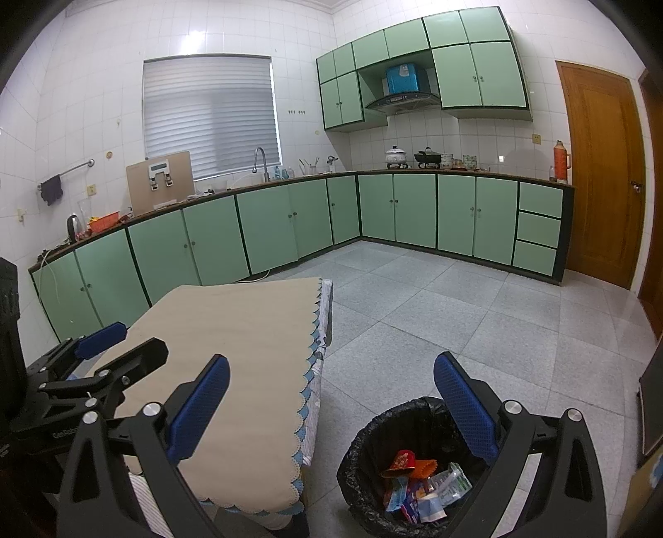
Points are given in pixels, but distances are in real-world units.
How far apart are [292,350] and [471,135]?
8.593 feet

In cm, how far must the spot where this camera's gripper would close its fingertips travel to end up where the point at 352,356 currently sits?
106.3

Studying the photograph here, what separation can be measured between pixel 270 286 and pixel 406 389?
2.169 feet

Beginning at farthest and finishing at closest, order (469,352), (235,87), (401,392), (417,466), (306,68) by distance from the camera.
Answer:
(306,68) → (235,87) → (469,352) → (401,392) → (417,466)

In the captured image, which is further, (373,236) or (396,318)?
(373,236)

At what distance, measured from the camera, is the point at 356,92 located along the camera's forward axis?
2206mm

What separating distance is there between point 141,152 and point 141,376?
240.1cm

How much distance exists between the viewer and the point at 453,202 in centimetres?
190.3

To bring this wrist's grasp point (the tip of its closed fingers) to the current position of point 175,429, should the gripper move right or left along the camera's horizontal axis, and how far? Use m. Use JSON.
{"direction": "left", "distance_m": 0.055}

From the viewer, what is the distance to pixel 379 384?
3.172ft

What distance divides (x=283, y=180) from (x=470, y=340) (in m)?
1.865

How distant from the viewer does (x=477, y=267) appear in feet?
6.173

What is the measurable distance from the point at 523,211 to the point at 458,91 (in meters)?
1.140

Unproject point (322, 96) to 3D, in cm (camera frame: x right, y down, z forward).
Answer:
(-12.6, -230.9, 255.2)

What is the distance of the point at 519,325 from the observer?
113.4 centimetres

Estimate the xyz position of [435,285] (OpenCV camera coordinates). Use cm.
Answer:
(72.5, 2.8, 168.9)

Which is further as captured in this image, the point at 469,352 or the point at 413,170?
the point at 413,170

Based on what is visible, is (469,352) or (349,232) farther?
(349,232)

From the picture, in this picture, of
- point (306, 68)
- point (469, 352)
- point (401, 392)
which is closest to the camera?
point (401, 392)

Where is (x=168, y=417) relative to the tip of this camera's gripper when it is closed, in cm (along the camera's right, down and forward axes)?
(-6.0, 1.3, -6.1)

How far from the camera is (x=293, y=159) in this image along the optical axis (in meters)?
2.607

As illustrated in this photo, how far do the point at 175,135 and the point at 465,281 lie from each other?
8.967 ft

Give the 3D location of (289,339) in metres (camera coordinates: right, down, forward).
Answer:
(-0.081, 0.110, 0.472)

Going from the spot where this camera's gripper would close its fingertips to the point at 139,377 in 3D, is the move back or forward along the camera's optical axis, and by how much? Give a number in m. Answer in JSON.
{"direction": "back", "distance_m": 0.023}

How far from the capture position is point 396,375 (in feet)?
3.281

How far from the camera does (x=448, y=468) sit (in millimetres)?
477

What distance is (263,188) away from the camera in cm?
192.3
